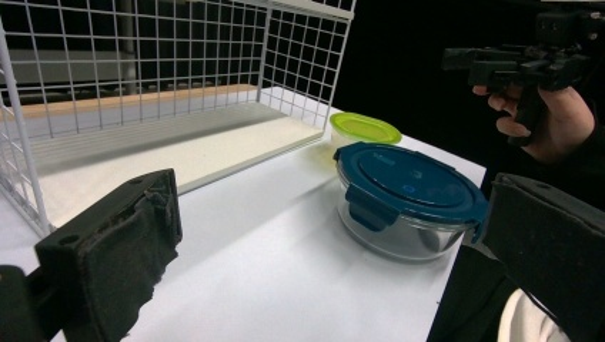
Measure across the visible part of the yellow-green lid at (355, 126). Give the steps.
Real size ~ 10.1 cm
Edges: (330, 121), (402, 136)
Apparent size = sqrt((402 - 330)**2 + (136 - 121)**2) = 74 px
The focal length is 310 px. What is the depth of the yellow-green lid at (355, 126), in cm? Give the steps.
Depth = focal length * real size / apparent size = 310 * 10.1 / 74 = 42.3 cm
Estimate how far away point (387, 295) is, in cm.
25.4
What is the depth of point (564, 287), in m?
0.065
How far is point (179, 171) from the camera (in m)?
0.329
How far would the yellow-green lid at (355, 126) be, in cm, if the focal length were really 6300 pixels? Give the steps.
Depth = focal length * real size / apparent size = 6300 * 10.1 / 74 = 859.9 cm
